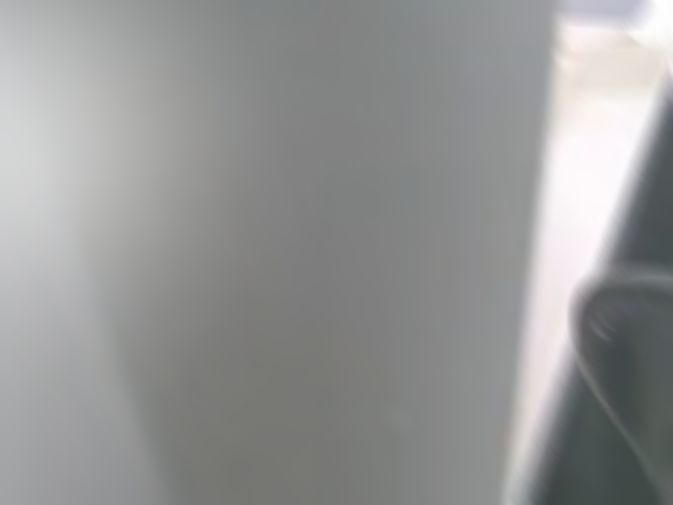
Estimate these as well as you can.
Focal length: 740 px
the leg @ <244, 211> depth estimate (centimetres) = 5.3
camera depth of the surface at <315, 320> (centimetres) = 5.7
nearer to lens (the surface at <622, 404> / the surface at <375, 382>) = surface at <375, 382>
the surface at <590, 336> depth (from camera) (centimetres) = 9.3
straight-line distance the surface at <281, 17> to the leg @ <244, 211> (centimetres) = 1.4
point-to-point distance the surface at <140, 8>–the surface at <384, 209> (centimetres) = 2.3
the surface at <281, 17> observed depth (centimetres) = 4.9
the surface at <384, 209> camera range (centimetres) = 5.8
